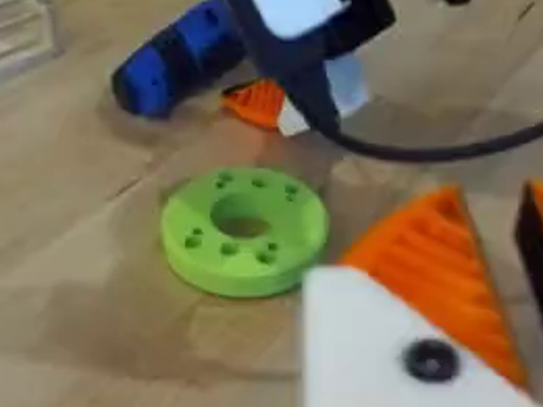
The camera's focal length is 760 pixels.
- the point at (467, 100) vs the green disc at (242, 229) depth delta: 0.117 meters
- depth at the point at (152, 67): 0.497 meters
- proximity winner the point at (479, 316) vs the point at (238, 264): The point at (479, 316)
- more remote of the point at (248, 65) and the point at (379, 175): The point at (248, 65)
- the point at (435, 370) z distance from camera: 0.113 meters
